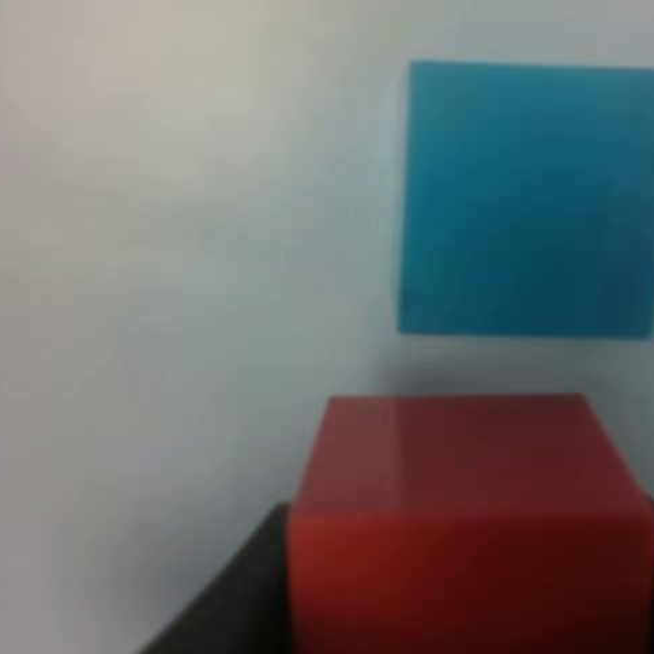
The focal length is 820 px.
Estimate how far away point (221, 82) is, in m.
0.153
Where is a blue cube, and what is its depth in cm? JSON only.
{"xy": [533, 198], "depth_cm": 12.6}
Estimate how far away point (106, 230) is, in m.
0.157
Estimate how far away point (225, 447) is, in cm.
16.8
